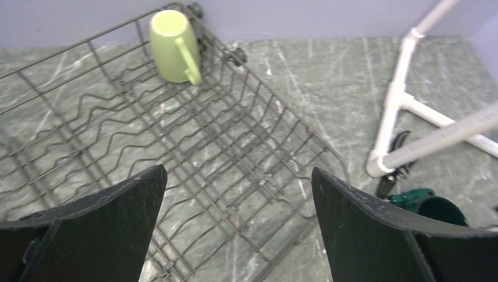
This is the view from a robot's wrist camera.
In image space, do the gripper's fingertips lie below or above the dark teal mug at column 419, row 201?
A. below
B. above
B.
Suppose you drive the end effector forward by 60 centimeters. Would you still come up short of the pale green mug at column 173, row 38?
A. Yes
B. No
B.
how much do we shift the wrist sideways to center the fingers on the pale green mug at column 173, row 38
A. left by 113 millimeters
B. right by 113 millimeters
A.
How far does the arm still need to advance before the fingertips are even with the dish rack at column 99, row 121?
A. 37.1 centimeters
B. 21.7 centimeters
B.
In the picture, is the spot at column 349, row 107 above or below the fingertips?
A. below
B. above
B.
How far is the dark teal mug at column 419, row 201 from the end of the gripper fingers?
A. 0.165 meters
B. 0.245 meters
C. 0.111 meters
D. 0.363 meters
D.
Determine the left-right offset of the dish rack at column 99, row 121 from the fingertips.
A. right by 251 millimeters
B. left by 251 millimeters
B.
